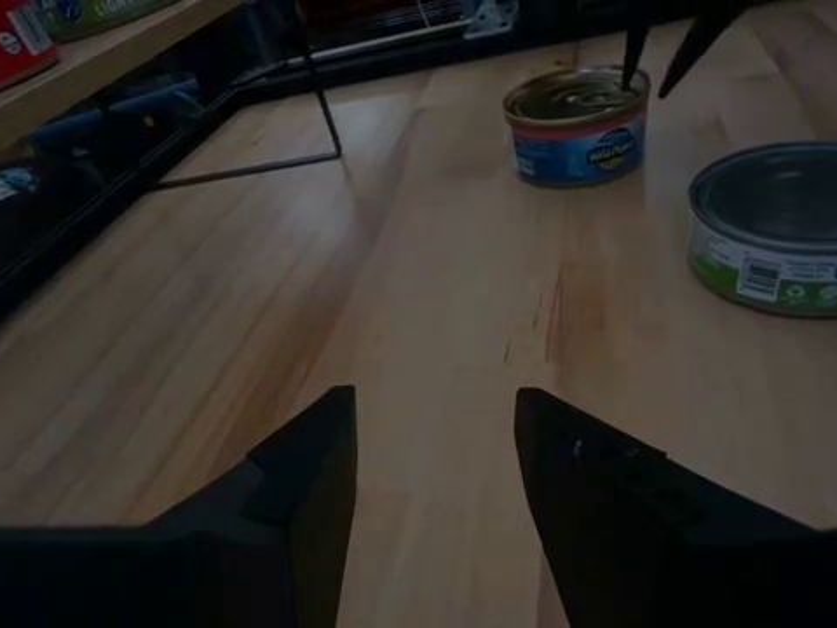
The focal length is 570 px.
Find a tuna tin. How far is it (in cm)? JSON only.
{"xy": [574, 114], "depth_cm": 32.8}
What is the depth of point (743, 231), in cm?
21.3
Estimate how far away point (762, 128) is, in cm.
33.3
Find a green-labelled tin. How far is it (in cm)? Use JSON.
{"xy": [818, 215], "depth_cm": 21.3}
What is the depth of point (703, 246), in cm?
23.3
